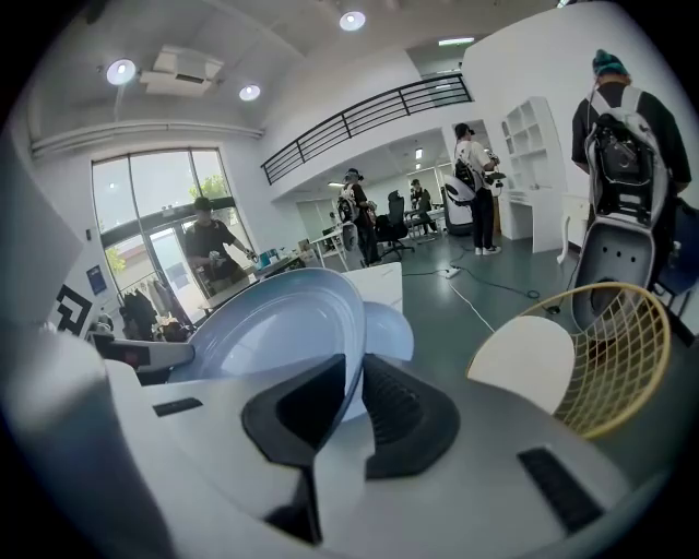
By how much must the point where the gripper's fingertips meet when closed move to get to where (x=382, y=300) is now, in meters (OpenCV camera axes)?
(0.072, 0.008, 0.285)

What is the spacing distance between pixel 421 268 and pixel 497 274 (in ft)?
3.242

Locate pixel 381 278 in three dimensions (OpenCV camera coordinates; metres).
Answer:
(0.080, 0.011, 0.501)

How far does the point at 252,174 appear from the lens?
4172 millimetres

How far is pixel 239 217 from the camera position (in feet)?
13.280

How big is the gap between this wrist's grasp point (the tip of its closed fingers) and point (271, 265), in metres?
1.612

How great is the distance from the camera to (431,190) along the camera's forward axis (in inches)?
267.00

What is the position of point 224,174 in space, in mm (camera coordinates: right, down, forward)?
(-3781, -2921, 3539)

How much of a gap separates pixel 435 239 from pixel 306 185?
4118 millimetres

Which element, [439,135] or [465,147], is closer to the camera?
[465,147]

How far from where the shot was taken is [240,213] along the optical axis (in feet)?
13.063

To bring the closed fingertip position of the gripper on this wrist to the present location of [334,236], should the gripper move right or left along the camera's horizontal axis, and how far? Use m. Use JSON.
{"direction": "left", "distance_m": 0.396}

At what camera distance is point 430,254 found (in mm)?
2527

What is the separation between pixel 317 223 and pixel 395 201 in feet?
16.032

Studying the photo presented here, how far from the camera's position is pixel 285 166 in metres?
4.277

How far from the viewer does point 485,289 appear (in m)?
1.338

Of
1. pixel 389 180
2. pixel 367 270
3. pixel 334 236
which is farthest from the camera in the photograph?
pixel 389 180

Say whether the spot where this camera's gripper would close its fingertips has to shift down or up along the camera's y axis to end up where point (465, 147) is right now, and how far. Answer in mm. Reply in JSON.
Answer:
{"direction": "up", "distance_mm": 1503}

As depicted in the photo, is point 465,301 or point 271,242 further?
point 271,242

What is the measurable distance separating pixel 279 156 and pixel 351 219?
4.107 metres

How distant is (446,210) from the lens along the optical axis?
2977 mm

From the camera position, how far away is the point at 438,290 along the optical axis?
1.619 meters

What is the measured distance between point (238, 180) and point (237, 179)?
0.149 feet

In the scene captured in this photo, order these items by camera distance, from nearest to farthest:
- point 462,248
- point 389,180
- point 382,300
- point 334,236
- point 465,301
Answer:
point 382,300 → point 465,301 → point 462,248 → point 334,236 → point 389,180

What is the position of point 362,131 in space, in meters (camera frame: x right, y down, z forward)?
(0.146, -3.440, 3.189)

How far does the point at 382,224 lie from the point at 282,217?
157.97 inches
